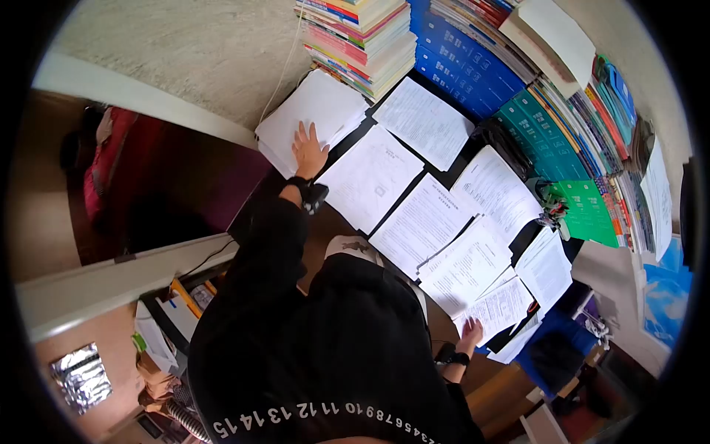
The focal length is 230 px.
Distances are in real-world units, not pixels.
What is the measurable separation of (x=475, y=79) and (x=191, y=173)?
1.56m

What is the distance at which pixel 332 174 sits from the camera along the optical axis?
28.82 inches

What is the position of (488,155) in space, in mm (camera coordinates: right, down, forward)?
(449, -195, 634)

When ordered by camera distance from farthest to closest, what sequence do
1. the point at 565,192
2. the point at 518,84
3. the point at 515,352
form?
the point at 515,352 > the point at 565,192 > the point at 518,84

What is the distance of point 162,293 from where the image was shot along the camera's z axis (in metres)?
0.78

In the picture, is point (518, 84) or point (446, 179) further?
point (446, 179)

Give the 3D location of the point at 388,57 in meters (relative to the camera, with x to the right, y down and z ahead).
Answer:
(0.100, -0.434, 0.511)

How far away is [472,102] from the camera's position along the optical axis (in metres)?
0.59

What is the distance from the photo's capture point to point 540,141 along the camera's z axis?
447 millimetres

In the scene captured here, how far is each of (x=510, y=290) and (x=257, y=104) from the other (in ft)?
3.64

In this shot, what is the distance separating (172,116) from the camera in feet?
1.38

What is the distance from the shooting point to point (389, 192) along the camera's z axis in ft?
2.32

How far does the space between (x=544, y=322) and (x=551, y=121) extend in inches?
45.97

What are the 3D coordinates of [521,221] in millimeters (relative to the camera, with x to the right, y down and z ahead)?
(594, 24, 632)

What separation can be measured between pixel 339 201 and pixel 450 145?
0.41 meters

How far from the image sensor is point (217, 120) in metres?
0.57

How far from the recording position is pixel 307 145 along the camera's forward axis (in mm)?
575

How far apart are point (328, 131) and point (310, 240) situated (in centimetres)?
52.5

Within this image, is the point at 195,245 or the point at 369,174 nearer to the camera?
the point at 369,174

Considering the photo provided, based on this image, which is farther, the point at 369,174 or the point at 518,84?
the point at 369,174

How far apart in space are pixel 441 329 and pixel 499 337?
2.052 ft

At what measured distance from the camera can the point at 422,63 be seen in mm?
600

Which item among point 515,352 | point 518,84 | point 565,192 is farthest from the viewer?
point 515,352
